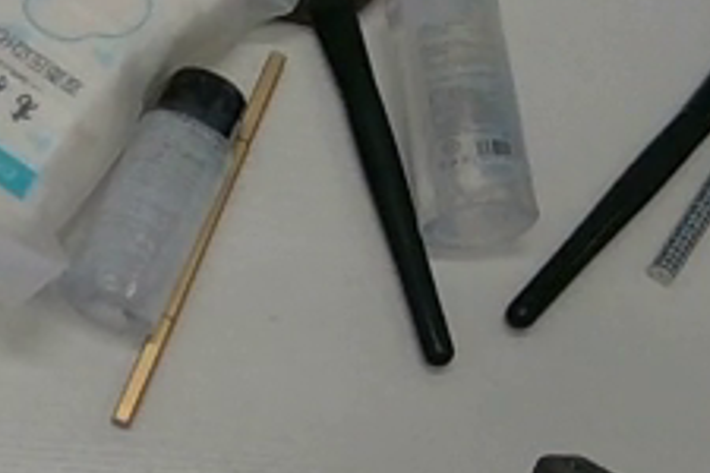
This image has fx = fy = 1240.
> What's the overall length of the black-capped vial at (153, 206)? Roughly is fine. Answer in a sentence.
I make the black-capped vial at (153, 206) about 9 centimetres.
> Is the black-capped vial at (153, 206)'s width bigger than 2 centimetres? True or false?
True.
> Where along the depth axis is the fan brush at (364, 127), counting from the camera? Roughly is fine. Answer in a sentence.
It's roughly 44 centimetres from the lens.
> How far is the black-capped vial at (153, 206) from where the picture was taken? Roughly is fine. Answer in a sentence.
It's roughly 40 centimetres from the lens.
